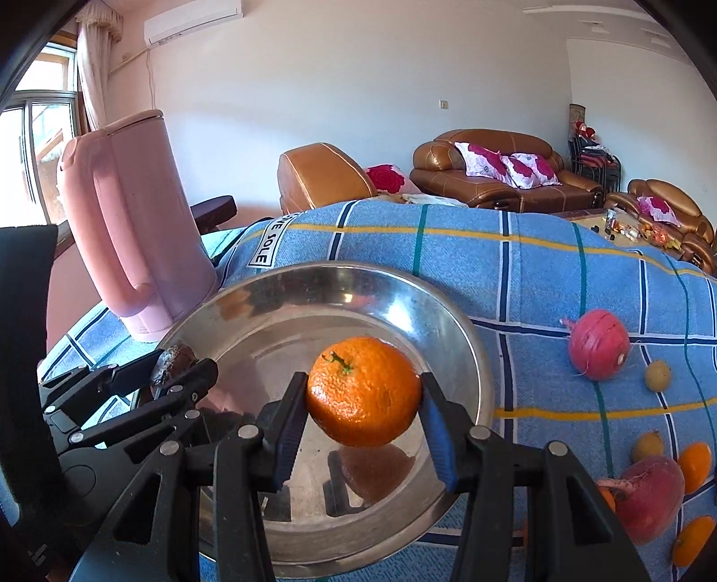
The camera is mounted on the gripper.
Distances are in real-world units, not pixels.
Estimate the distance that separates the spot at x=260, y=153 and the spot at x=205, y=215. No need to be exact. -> Roughly 0.7 metres.
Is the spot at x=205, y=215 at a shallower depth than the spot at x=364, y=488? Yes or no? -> No.
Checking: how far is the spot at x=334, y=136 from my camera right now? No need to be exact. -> Estimated at 1.9 metres.
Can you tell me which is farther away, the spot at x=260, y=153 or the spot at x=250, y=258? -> I'd go with the spot at x=260, y=153.
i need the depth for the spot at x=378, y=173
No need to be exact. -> It's roughly 1.7 metres from the lens.
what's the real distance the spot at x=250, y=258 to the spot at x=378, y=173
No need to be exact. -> Just about 1.6 metres.
